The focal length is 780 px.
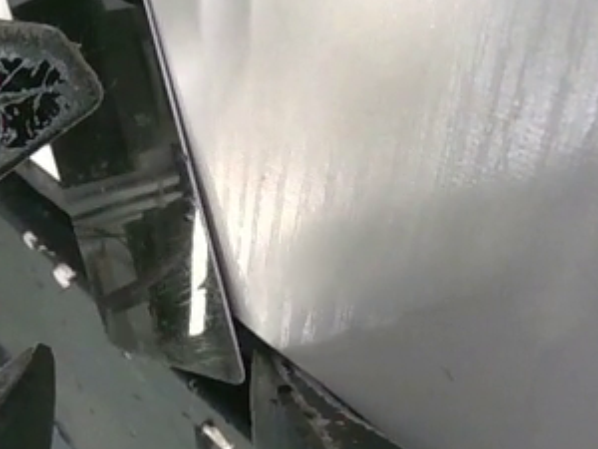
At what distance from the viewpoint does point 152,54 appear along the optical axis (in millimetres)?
129

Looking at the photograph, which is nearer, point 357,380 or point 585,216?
point 585,216

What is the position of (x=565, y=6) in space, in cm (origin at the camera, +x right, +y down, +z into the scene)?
(2.4, -2.0, 7.7)

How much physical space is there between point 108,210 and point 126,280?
16 millimetres

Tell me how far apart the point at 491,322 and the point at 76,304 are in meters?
0.122

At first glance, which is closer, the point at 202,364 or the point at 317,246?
the point at 317,246

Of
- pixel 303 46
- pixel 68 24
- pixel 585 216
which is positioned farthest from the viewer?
pixel 68 24

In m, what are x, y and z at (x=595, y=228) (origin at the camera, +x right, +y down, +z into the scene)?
(0.029, 0.000, 0.083)

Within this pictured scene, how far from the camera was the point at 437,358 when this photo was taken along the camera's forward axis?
105 millimetres

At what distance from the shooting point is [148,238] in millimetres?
150

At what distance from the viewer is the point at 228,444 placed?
15.4cm

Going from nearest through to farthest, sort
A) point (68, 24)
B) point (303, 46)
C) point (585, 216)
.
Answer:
point (585, 216) → point (303, 46) → point (68, 24)

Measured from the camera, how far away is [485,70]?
8.6 cm

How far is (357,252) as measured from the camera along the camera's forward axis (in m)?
0.110

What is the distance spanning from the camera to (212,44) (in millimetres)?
118

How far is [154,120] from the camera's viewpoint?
0.135 metres

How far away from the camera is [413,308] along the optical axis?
10.6 centimetres

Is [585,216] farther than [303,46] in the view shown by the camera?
No

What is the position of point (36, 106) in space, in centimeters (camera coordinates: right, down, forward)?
(-3.3, -1.5, 9.6)

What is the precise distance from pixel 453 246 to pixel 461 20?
0.087ft

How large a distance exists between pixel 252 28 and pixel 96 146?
0.056 m

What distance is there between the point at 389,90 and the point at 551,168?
0.022m
